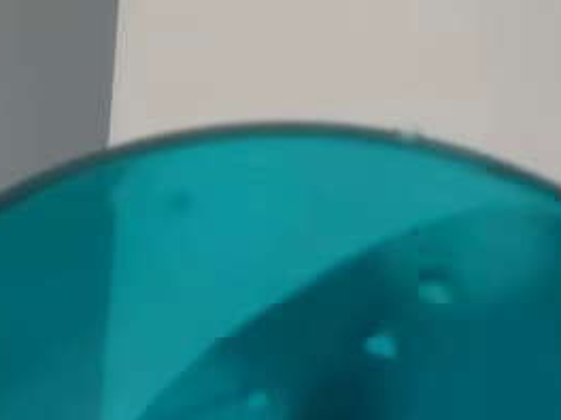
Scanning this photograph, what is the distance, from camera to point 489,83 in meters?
0.304

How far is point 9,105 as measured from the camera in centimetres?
49.7

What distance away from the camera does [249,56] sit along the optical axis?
0.361 metres

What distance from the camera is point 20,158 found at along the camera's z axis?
50.0 cm

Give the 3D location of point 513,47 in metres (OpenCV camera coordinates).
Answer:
(0.054, -0.038, 0.302)

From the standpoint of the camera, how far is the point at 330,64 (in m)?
0.339

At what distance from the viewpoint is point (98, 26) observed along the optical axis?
0.527 metres

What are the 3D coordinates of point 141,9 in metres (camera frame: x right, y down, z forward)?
(-0.043, -0.063, 0.398)

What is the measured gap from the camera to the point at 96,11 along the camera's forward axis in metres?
0.527

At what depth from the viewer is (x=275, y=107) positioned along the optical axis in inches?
13.76

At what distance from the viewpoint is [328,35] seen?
0.342m
